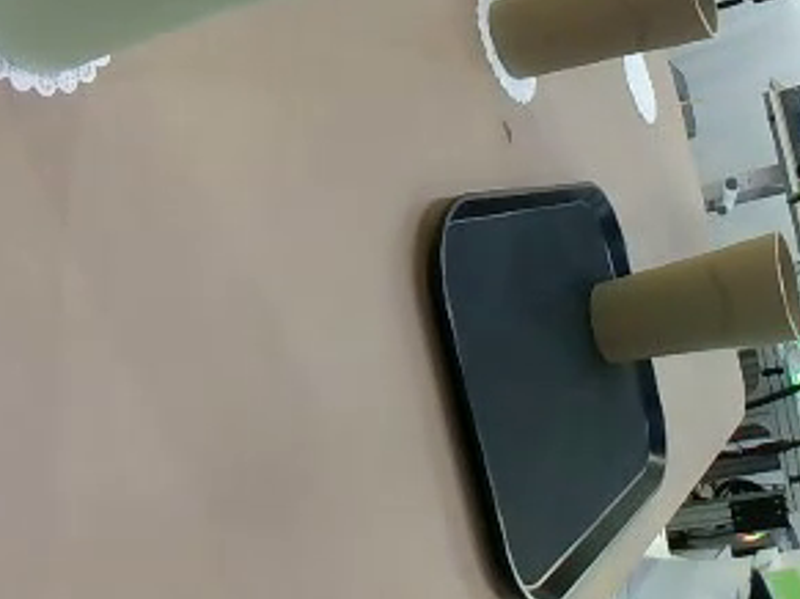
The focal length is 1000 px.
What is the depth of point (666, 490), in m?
0.889
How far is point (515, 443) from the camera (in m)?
0.620
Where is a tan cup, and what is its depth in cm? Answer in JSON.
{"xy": [727, 298], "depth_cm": 73.0}
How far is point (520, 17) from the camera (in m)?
0.732
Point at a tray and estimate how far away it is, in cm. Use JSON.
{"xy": [562, 424], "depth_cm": 69.2}
